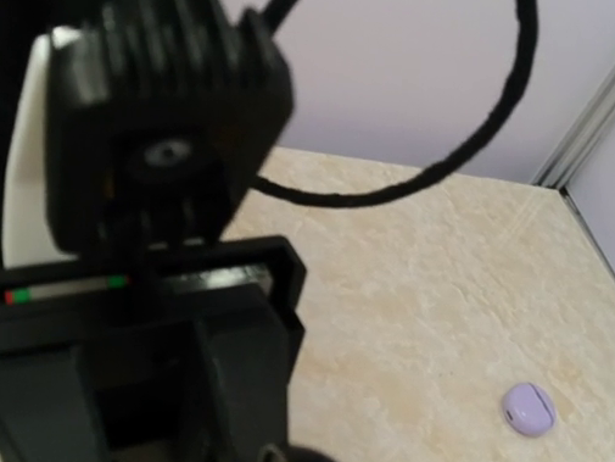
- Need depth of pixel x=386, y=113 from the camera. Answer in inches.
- 29.9 in.
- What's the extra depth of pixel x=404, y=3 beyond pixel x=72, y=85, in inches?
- 22.6 in.
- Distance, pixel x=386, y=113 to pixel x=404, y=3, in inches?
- 5.9 in.
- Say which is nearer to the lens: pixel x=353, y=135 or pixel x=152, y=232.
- Pixel x=152, y=232.
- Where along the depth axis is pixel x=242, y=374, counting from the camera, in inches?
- 5.1 in.
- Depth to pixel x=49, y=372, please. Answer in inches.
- 4.6 in.
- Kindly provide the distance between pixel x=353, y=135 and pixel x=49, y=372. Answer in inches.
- 26.9 in.
